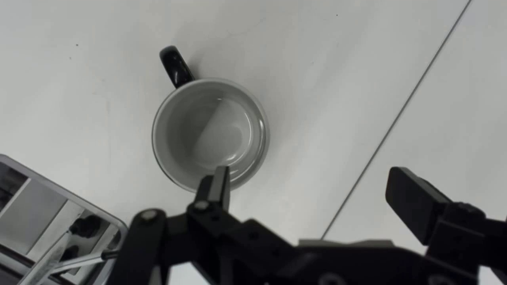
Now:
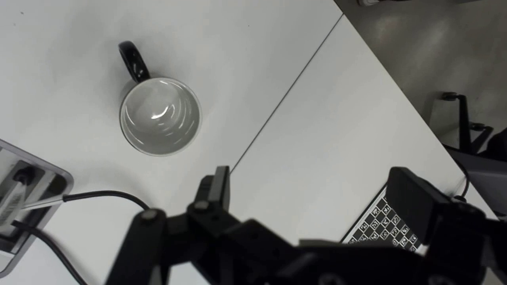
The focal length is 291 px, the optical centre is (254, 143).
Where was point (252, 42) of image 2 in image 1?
[342, 35]
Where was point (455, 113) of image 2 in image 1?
out of view
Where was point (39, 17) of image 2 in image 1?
[93, 44]
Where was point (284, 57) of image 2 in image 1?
[394, 47]
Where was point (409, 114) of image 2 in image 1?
out of view
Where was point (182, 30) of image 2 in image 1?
[246, 33]
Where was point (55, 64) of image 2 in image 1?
[109, 93]
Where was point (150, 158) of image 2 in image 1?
hidden
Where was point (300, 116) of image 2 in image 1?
[432, 131]
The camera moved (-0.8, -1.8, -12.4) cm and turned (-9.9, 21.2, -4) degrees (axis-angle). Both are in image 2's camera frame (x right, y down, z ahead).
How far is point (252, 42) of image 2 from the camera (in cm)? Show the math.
Match in image 1: (342, 35)
Lens distortion: small
With the camera's turn undone = (342, 35) rotated by (9.9, -21.2, 4) degrees = (243, -17)
Shift in y = -17 - 42 = -59 px
Pixels from centre = -17 - 143 = -160 px
Depth = (focal length × move down - pixels from centre × move ahead) / shift = (291 × (-1.8) - (-160) × (-12.4)) / (-59) = (-523.8 - 1984) / (-59) = -2507.8 / (-59) = 42.5 cm
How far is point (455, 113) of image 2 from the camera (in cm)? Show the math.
Match in image 1: out of view, so can't triangulate
Estimated depth ≈ 193.9 cm
